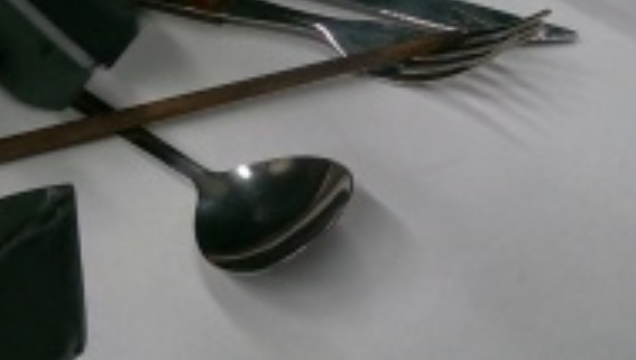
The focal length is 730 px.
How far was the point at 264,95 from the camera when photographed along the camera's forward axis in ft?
0.702

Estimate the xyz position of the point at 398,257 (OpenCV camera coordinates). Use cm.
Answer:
(1.9, 1.8, 17.0)

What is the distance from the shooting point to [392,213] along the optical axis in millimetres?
179

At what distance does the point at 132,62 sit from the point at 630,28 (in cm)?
15.3

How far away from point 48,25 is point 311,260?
0.101 metres

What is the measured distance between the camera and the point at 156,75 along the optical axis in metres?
0.228

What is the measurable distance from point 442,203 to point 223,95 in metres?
0.075

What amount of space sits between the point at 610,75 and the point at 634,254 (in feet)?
0.192

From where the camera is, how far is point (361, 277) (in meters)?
0.169

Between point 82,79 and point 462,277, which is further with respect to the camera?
point 82,79

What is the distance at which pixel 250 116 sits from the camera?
21.0 centimetres

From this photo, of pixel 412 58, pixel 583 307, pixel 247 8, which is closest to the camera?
pixel 583 307

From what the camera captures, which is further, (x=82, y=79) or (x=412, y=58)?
(x=412, y=58)

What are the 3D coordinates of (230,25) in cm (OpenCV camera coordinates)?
(-2.8, -5.1, 23.9)

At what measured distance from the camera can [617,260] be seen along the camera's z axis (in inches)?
6.28

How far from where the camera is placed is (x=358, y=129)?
0.199 meters

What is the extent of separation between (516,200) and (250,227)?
6.4cm

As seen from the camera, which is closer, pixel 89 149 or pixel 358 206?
pixel 358 206

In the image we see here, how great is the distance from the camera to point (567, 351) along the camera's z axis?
5.84 inches

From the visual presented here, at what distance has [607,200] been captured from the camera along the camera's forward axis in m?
0.170

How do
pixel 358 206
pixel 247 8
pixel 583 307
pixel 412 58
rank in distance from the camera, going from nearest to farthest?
pixel 583 307 → pixel 358 206 → pixel 412 58 → pixel 247 8

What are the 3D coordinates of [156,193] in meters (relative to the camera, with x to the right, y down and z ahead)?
(-0.043, 0.003, 0.197)

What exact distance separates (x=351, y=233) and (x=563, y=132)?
0.061 m
